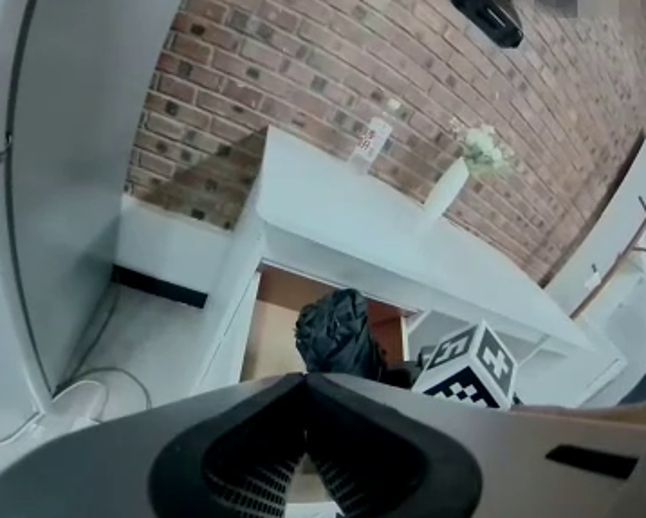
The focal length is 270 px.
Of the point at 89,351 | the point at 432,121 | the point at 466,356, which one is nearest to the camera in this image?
the point at 466,356

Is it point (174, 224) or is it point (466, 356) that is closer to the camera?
point (466, 356)

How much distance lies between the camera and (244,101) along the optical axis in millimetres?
668

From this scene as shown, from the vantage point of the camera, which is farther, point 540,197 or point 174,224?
point 540,197

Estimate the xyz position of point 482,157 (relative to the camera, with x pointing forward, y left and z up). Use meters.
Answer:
(0.709, -0.469, 0.287)

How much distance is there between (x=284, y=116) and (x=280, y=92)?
0.068 meters

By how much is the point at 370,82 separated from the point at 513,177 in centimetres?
73.7

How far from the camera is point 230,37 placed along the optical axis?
557 millimetres

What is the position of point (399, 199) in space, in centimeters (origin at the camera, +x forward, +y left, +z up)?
(77.8, -22.6, 17.3)

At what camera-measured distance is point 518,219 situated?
3.720 ft

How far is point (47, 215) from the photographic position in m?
0.313

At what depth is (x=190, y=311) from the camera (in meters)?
0.954

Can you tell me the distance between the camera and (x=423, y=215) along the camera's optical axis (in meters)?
0.771

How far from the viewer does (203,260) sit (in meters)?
0.889

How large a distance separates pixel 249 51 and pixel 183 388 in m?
1.000

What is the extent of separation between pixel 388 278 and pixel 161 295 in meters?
0.891

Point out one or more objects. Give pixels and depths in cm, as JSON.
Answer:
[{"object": "umbrella", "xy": [343, 334], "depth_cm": 27.1}, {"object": "drawer", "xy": [276, 323], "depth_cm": 46.5}]

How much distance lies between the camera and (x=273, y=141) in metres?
0.550
